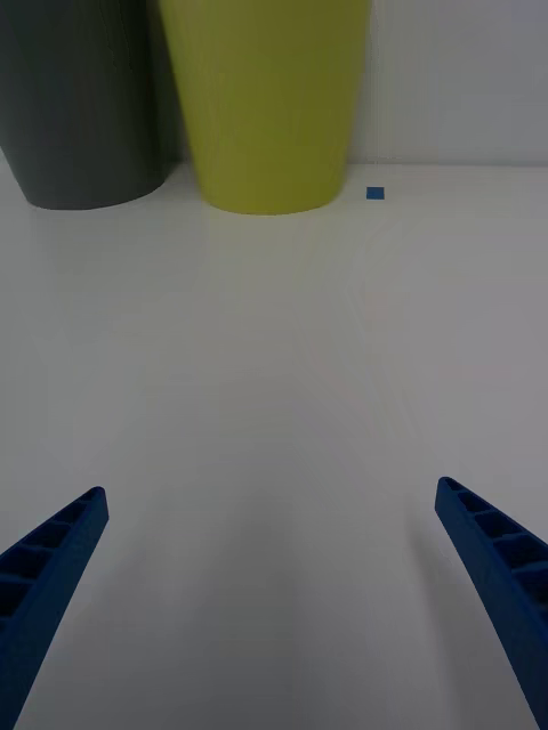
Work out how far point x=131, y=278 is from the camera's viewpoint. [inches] The depth is 13.7 in.
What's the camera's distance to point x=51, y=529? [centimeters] The depth is 11.9 cm.
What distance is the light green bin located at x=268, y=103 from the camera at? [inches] Looks like 14.7 in.
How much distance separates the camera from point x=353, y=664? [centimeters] Somewhere near 14.5 cm.
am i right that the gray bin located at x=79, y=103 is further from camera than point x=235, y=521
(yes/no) Yes.
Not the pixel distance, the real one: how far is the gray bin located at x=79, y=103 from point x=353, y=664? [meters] Roughly 0.470 m.
